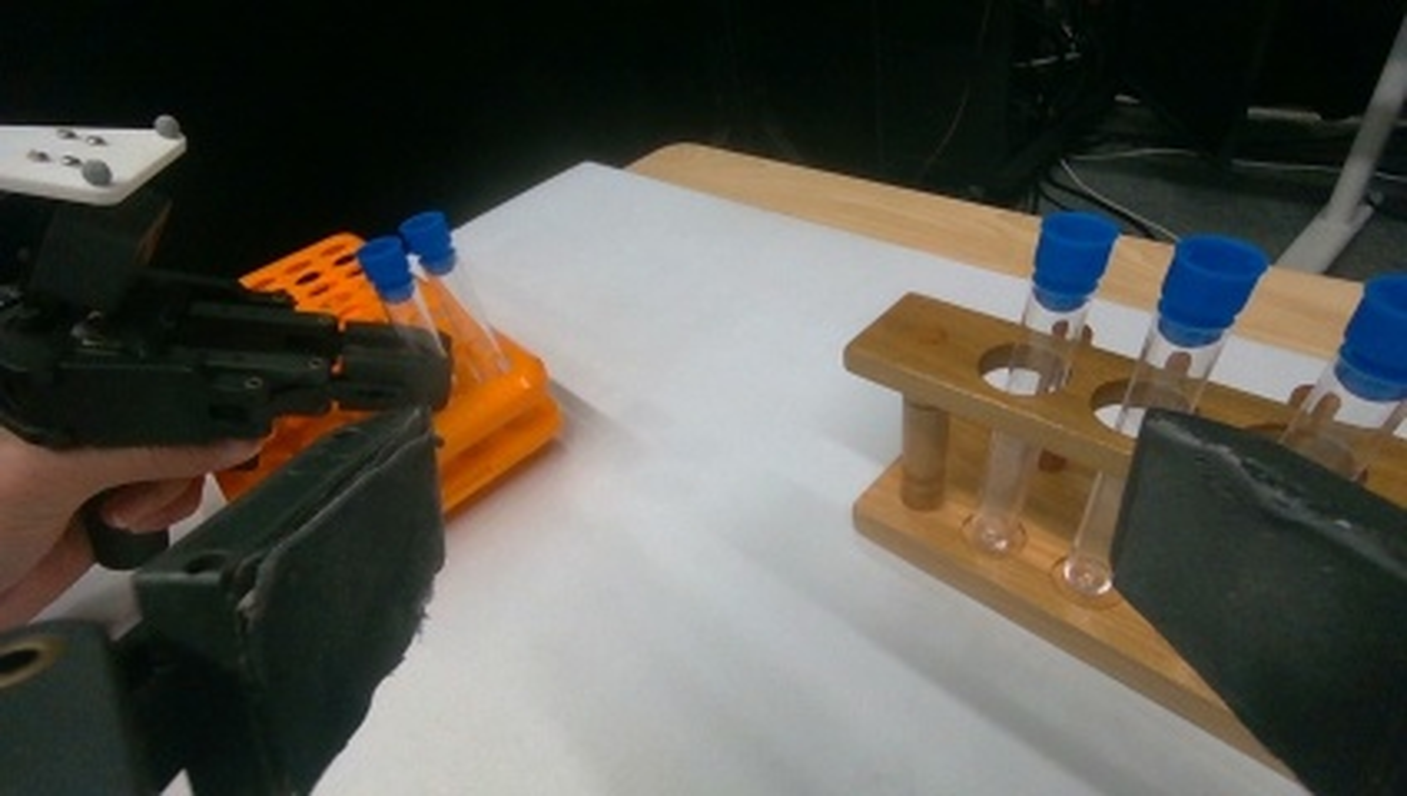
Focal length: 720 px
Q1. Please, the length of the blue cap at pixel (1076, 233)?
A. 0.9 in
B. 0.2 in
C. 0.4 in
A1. A

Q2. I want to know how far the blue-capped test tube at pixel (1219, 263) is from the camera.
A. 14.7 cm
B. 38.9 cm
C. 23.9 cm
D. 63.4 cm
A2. A

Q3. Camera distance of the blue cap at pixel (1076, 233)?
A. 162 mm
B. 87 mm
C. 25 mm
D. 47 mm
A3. A

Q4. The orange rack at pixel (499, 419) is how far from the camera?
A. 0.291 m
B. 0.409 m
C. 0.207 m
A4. A

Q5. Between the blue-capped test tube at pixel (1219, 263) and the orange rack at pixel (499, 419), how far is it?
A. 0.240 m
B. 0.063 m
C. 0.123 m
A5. A

